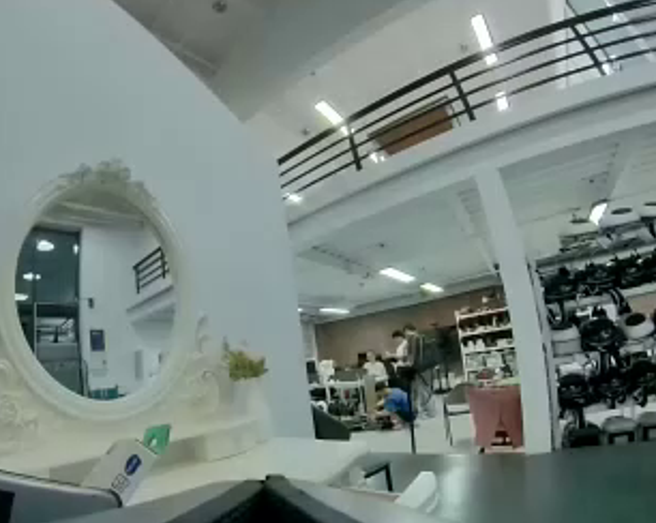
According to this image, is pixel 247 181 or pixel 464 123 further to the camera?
pixel 464 123

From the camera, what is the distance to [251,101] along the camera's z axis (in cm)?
437.7

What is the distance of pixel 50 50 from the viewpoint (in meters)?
0.71

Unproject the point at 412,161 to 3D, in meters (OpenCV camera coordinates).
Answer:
(0.791, -0.927, 3.040)

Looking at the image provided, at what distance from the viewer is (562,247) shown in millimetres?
2590

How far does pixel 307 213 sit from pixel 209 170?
248.1 cm

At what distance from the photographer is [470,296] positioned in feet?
20.18

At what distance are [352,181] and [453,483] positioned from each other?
2818 millimetres

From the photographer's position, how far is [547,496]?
1.45 meters

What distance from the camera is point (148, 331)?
78.9 cm

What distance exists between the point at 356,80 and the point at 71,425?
5071mm

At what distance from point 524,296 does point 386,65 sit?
359.2 cm

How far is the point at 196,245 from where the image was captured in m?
0.99

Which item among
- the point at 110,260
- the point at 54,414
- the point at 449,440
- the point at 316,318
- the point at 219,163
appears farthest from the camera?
the point at 316,318

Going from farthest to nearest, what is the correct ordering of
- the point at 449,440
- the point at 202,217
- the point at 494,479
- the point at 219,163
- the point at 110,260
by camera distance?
the point at 449,440 → the point at 494,479 → the point at 219,163 → the point at 202,217 → the point at 110,260

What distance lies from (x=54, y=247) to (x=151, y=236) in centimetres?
29.3

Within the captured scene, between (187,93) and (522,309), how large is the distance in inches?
104.94

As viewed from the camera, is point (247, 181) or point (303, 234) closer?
point (247, 181)

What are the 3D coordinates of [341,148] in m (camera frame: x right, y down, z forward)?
(0.180, -1.307, 3.788)

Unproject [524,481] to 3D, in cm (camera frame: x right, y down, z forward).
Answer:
(136.1, 136.3, 173.2)

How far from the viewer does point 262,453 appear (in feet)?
2.42

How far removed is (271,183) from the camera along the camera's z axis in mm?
1560

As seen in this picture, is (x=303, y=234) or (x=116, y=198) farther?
(x=303, y=234)
